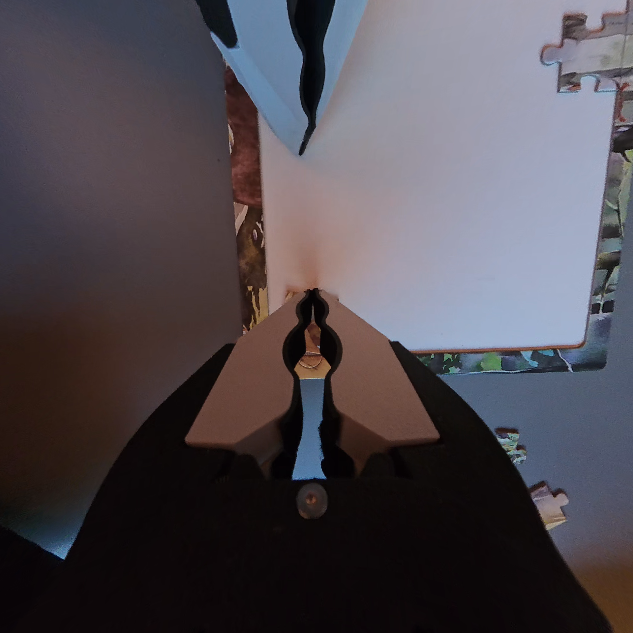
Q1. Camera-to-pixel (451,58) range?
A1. ~13.7 centimeters

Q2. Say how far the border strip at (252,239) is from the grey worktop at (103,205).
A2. ~8.5 centimeters

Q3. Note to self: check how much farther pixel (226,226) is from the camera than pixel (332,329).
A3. ~4.7 centimeters

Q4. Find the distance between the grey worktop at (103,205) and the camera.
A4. ~14.9 centimeters

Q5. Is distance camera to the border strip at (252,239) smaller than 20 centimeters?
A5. yes

